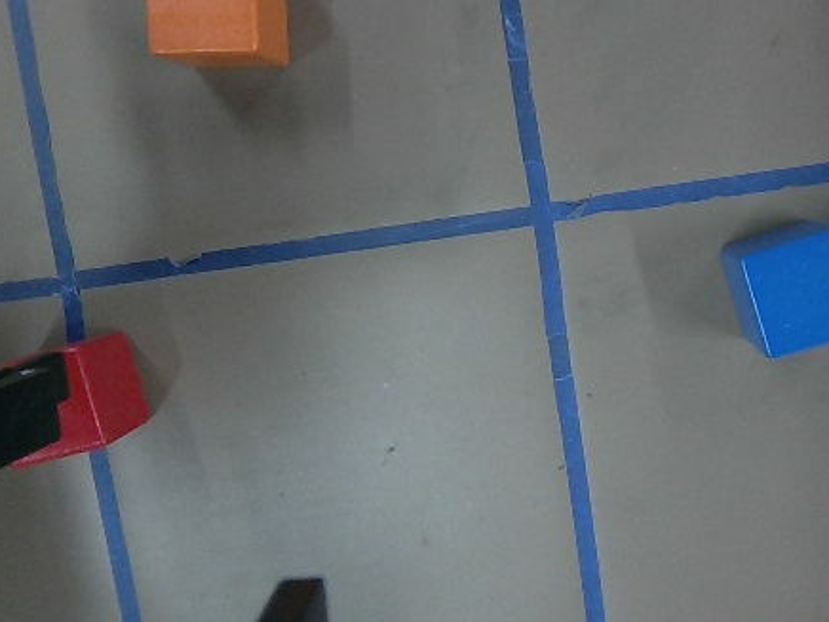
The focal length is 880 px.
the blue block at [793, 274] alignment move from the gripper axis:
right by 11 cm, then up by 4 cm
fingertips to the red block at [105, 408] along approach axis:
26 cm
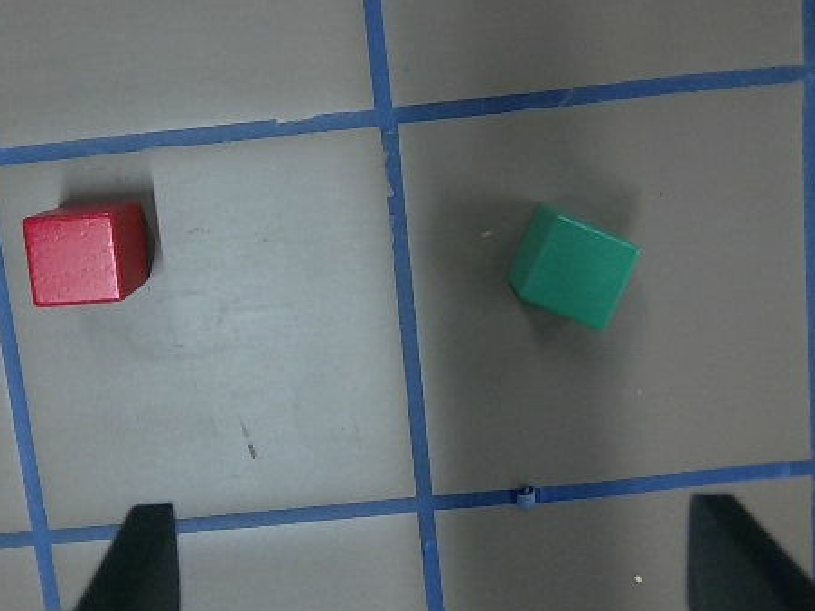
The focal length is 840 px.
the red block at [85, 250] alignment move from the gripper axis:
left by 16 cm, then up by 1 cm
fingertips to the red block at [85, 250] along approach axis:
29 cm
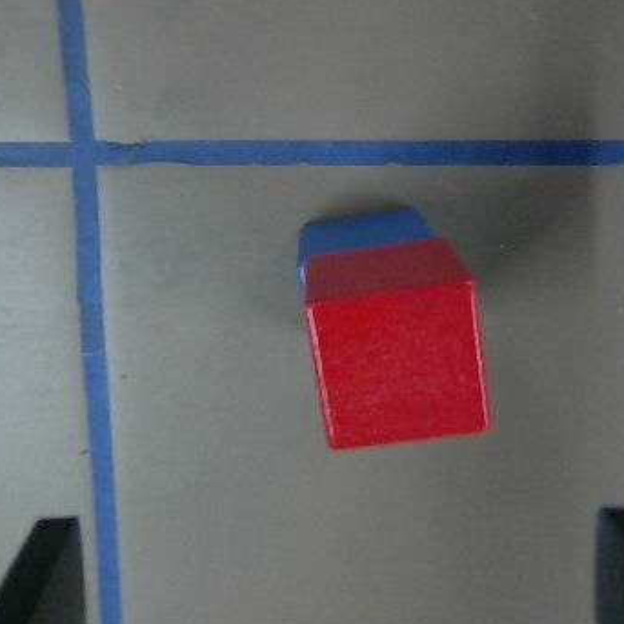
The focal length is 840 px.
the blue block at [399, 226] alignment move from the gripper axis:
right by 3 cm, then up by 4 cm
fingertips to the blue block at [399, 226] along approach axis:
15 cm
